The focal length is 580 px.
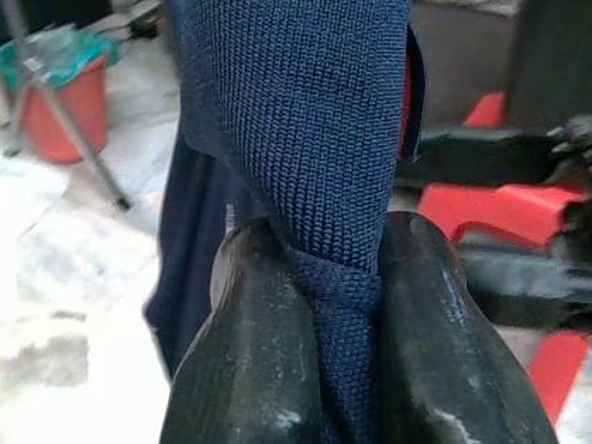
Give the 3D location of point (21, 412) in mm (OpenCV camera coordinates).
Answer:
(-432, 299, 896)

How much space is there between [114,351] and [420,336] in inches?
39.15

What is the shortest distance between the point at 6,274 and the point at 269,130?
1.143 meters

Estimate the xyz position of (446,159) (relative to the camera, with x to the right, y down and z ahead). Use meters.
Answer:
(0.055, -0.023, 0.207)

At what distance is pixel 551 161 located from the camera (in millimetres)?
201

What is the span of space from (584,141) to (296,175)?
6.05 inches

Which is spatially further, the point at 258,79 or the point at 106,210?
the point at 106,210

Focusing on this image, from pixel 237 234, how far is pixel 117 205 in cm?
118.3

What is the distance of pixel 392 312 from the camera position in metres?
0.068

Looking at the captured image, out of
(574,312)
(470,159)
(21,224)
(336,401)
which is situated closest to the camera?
(336,401)

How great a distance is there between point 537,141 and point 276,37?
15.3 centimetres

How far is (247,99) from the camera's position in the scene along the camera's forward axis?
7.7cm

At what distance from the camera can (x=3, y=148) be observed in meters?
1.321

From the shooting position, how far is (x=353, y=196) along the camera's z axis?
0.239ft

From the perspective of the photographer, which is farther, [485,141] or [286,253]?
[485,141]

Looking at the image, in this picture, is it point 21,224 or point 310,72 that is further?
point 21,224

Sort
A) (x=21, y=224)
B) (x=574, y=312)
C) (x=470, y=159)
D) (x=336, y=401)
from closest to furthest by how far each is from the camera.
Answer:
(x=336, y=401) < (x=574, y=312) < (x=470, y=159) < (x=21, y=224)

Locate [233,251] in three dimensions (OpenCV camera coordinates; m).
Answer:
(-0.009, 0.004, 0.079)

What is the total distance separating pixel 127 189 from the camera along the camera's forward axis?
1256mm

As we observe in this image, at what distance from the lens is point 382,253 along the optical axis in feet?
0.261

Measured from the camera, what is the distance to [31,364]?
3.124ft

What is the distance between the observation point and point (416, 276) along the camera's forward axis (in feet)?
0.235
